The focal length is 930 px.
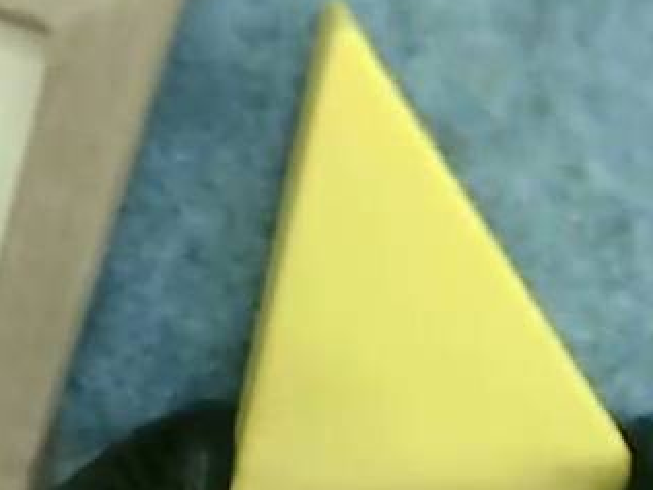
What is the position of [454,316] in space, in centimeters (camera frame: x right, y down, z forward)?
(1.4, 0.8, 9.8)

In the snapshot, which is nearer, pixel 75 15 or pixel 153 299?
pixel 75 15

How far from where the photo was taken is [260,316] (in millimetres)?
105

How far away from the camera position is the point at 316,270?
0.314 feet

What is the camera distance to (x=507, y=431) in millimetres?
104

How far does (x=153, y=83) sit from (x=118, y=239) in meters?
0.024

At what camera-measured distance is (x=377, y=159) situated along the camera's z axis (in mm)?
92

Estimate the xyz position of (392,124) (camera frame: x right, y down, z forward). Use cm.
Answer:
(0.6, -1.2, 9.1)

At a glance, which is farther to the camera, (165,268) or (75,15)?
(165,268)

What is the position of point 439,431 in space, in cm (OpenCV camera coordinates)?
(1.3, 2.1, 10.3)

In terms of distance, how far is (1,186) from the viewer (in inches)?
3.90

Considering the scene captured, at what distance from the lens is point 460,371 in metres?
0.101

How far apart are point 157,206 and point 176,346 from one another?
19mm

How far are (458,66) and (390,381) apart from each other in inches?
1.35

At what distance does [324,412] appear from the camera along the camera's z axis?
0.102 m

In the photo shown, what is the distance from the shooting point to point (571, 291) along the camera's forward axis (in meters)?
0.106

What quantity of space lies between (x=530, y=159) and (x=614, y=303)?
21mm

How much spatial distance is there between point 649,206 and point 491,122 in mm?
20

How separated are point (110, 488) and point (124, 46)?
46 mm

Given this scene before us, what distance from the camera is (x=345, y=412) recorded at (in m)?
0.102
